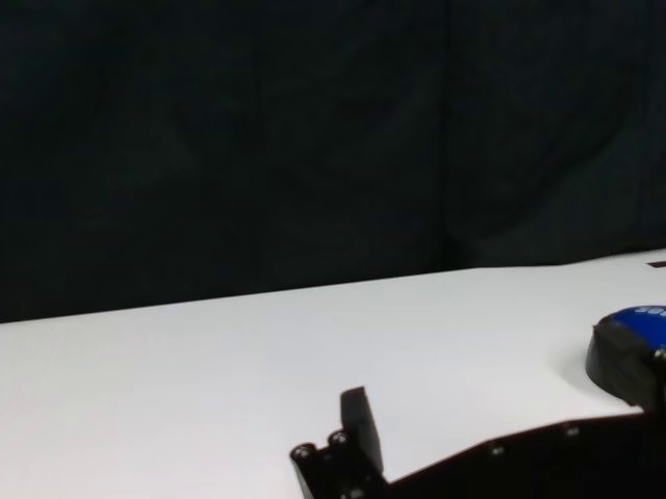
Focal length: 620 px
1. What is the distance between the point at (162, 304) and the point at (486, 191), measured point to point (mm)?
approx 305mm
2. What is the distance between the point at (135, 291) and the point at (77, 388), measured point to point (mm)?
approx 137mm
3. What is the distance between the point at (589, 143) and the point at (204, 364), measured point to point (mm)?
approx 384mm
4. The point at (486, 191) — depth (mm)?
Approximately 573mm.
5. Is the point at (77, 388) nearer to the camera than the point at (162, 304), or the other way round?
That's the point at (77, 388).
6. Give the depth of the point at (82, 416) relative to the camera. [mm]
Around 363mm.
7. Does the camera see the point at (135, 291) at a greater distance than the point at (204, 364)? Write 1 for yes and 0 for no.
1
